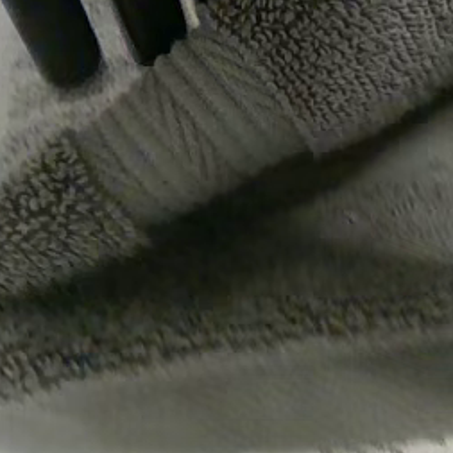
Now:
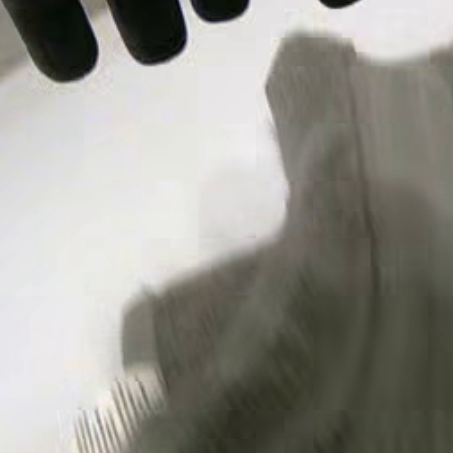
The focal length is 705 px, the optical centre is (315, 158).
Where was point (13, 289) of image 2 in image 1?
out of view
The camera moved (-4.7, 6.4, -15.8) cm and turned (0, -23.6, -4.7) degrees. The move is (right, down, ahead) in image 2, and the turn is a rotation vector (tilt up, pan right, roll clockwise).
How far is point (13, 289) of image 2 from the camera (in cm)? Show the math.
In image 1: out of view, so can't triangulate
Estimated depth ≈ 46.7 cm
